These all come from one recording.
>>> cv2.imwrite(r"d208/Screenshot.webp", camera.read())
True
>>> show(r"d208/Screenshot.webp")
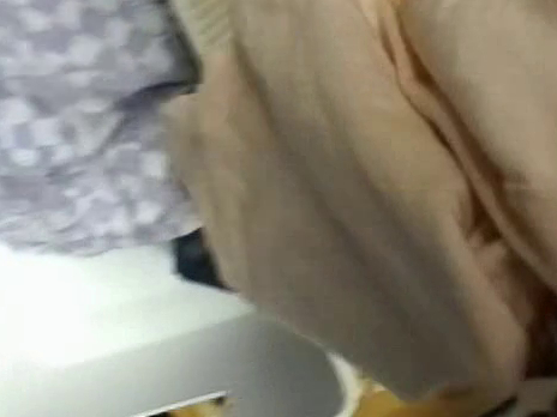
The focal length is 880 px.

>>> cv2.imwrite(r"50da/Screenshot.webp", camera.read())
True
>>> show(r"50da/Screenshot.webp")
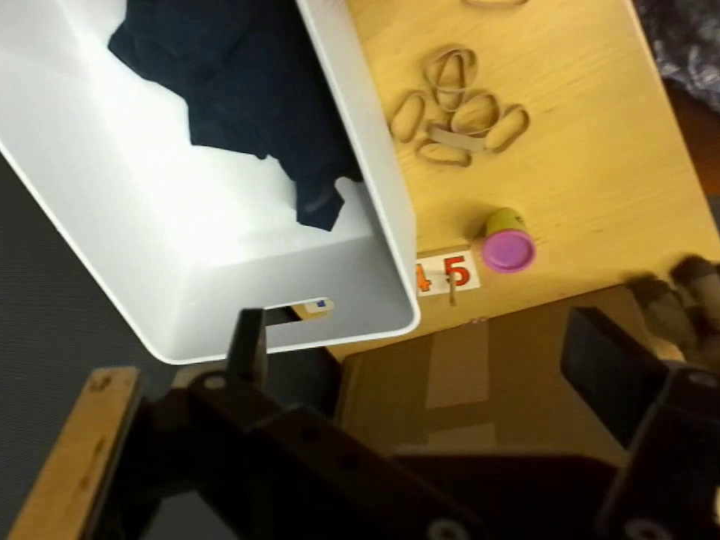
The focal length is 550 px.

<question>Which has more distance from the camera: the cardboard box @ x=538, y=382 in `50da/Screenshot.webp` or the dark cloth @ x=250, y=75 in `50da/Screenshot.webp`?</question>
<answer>The cardboard box</answer>
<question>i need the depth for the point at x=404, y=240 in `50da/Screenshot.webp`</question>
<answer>47.5 cm</answer>
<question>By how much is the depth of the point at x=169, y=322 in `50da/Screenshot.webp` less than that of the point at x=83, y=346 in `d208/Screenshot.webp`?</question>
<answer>10.0 cm</answer>
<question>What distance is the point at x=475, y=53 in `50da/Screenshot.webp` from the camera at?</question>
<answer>48.4 cm</answer>
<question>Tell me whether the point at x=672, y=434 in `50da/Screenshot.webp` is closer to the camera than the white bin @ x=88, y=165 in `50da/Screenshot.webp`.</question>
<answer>Yes</answer>
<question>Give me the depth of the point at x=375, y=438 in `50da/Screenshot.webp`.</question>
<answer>59.3 cm</answer>
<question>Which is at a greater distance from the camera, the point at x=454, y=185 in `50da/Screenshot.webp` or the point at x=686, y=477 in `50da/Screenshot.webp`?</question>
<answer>The point at x=454, y=185 in `50da/Screenshot.webp`</answer>
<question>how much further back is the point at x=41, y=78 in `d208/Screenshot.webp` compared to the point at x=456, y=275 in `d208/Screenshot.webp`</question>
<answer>32.5 cm</answer>
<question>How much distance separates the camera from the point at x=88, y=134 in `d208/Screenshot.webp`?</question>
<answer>50.0 cm</answer>
